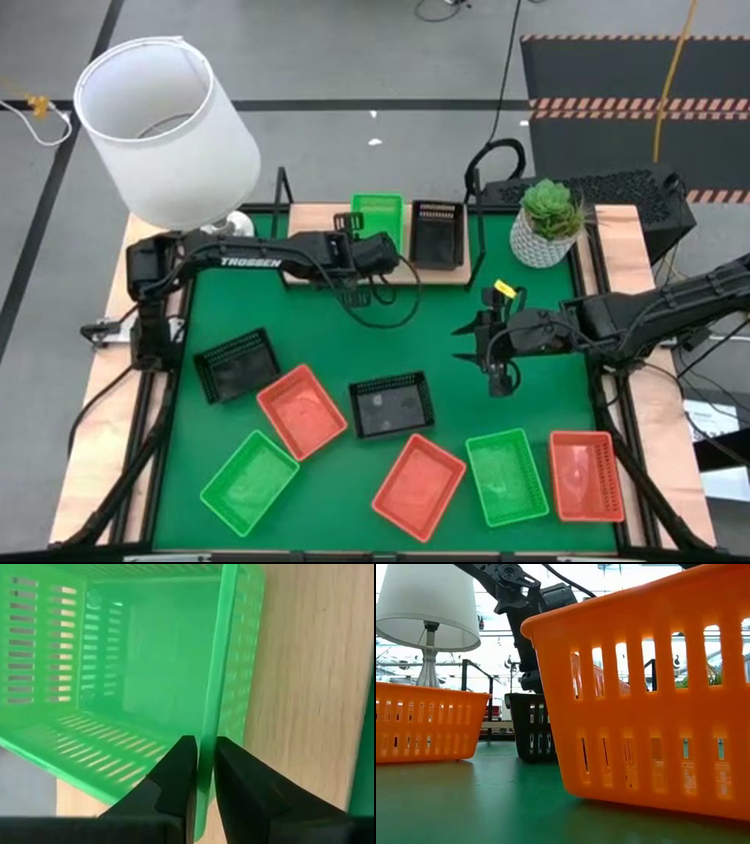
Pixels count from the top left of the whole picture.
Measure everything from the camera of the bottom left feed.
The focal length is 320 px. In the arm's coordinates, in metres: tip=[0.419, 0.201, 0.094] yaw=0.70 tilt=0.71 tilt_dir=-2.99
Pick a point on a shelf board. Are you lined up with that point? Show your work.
Shelf board: pixel (312, 666)
Where the gripper would land if lowered vertically: (264, 738)
Error right in the picture ≈ 0.023 m
Error up in the picture ≈ 0.032 m
Picture right, in the arm's axes = (cos(yaw), sin(yaw)) = (cos(0.70), sin(0.70)) = (0.765, 0.644)
Picture up, in the arm's axes = (-sin(yaw), cos(yaw)) = (-0.644, 0.765)
Move = error right × picture right + error up × picture up = 0.023 × (0.765, 0.644) + 0.032 × (-0.644, 0.765) = (-0.003, 0.039) m
New position = tip + move = (0.419, 0.201) + (-0.003, 0.039) = (0.416, 0.240) m
Distance to move = √((-0.003)² + 0.039²) = 0.039 m
Lined up (within 0.02 m)? 0.039 ≥ 0.02, so no
